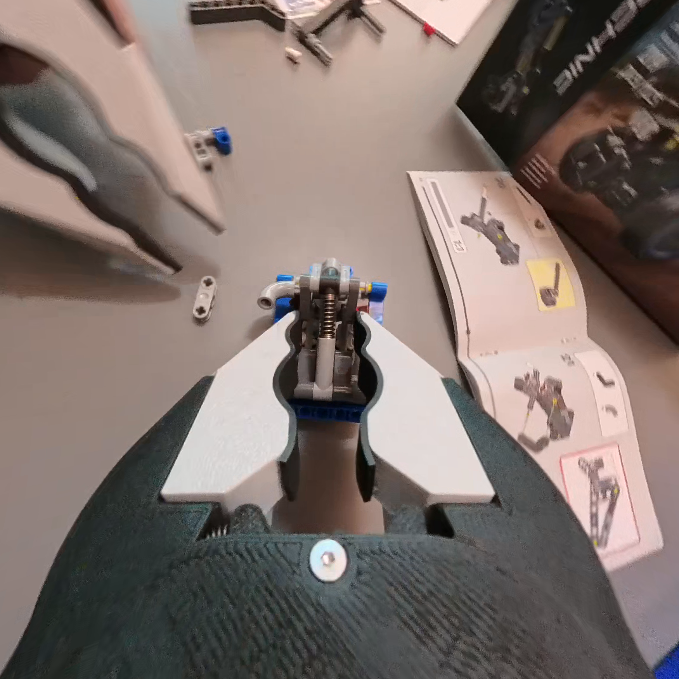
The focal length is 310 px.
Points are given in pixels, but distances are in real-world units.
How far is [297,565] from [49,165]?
0.510ft

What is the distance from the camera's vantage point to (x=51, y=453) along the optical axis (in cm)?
13.3

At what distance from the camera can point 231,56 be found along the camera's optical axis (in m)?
0.21

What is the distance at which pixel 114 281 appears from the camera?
0.16 meters

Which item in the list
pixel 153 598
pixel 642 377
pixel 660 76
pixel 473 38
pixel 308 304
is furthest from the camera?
pixel 473 38

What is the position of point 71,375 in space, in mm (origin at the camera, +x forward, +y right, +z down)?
(143, -128, 17)

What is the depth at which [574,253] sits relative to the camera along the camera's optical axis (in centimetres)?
24.1

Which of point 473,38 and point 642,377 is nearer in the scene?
point 642,377

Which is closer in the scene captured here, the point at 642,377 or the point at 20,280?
the point at 20,280

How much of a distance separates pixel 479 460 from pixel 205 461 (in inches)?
2.40

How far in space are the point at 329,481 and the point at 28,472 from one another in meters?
0.13

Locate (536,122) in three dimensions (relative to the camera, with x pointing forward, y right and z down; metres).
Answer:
(0.212, 0.127, -0.142)

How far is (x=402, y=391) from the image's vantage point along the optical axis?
8.9 centimetres

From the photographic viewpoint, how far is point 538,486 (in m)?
0.07

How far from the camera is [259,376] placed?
0.303ft

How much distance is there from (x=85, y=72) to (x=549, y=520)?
0.570 ft

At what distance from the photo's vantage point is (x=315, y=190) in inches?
7.90
